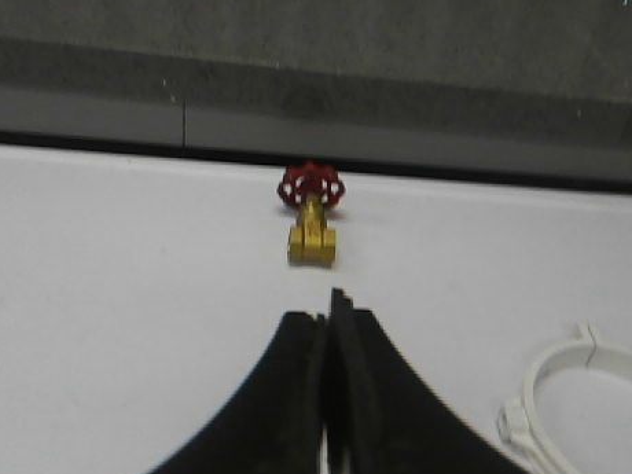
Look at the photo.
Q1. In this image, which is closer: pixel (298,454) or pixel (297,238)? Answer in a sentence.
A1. Pixel (298,454) is closest.

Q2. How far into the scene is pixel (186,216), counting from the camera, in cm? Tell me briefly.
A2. 51.9 centimetres.

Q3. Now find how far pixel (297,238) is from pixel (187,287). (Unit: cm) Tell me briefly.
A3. roughly 8.4 centimetres

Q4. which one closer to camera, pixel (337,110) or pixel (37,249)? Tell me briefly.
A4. Pixel (37,249), it seems.

